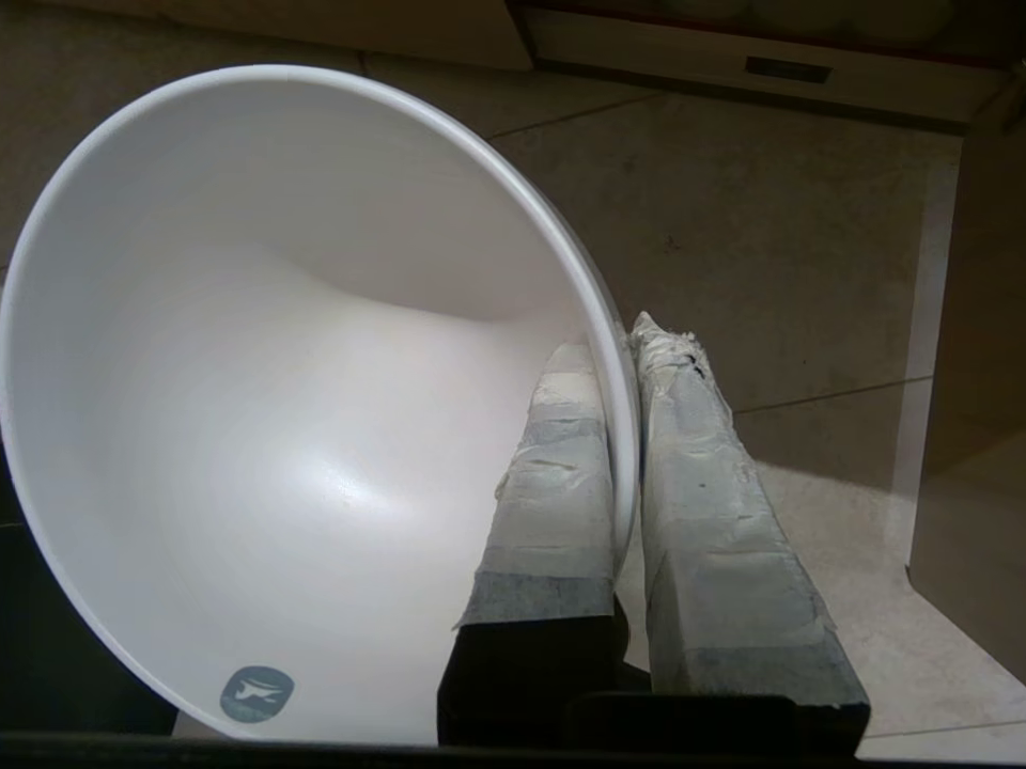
Tell me how far into the scene the white bowl sits, measured from the camera. [millimeters] I'd estimate 154 mm.
Check whether the width of the small grey round sticker is under 30 mm. Answer yes or no. Yes
